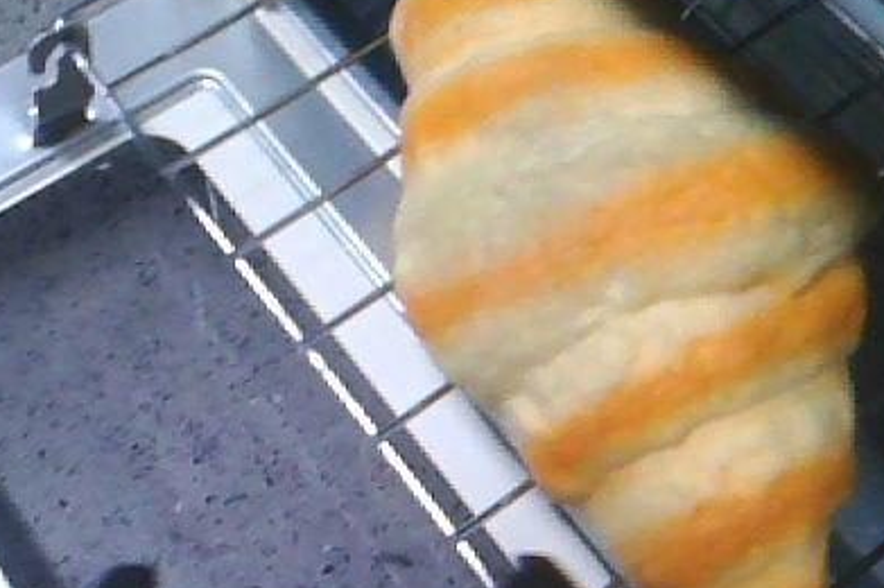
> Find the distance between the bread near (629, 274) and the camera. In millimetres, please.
167 millimetres.
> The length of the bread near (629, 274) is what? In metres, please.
Estimated 0.112 metres.
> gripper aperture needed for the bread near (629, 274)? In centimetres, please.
The bread near (629, 274): about 6.5 centimetres.
